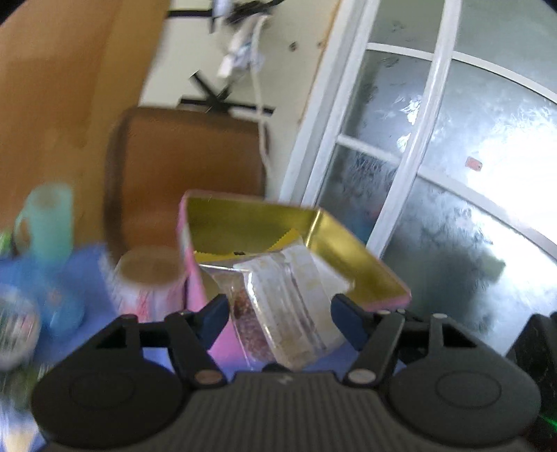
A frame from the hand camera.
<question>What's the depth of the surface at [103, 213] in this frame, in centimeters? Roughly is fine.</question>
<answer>38 centimeters.</answer>
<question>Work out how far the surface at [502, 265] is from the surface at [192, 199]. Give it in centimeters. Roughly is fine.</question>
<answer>That's roughly 56 centimeters.</answer>
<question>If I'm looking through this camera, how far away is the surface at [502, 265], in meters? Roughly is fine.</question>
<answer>About 0.35 meters.</answer>
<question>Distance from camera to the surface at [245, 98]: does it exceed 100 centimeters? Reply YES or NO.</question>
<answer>NO</answer>
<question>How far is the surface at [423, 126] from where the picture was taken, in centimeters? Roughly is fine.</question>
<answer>About 43 centimeters.</answer>
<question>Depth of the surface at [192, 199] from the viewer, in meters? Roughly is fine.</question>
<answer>The surface at [192, 199] sits about 0.39 meters away.</answer>
